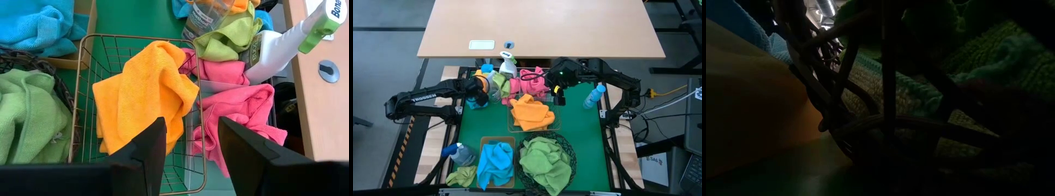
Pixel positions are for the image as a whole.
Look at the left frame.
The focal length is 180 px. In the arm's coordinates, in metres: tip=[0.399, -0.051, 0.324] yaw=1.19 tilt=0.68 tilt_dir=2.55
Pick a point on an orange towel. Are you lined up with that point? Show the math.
Orange towel: at (144, 95)
Where the gripper would land if it went straight down: (155, 146)
Offset right in the image: about -0.029 m
Offset up in the image: about 0.084 m
Image right, in the arm's axes = (cos(yaw), sin(yaw)) = (cos(1.19), sin(1.19)) = (0.372, 0.928)
Image up, in the arm's axes = (-sin(yaw), cos(yaw)) = (-0.928, 0.372)
Move = offset right * image right + offset up * image up = -0.029 * (0.372, 0.928) + 0.084 * (-0.928, 0.372) = (-0.089, 0.004) m
New position = tip + move = (0.399, -0.051) + (-0.089, 0.004) = (0.310, -0.047) m
Distance to move = sqrt((-0.089)^2 + 0.004^2) = 0.089 m
Lined up (within 0.02 m)? 0.089 >= 0.02, so no
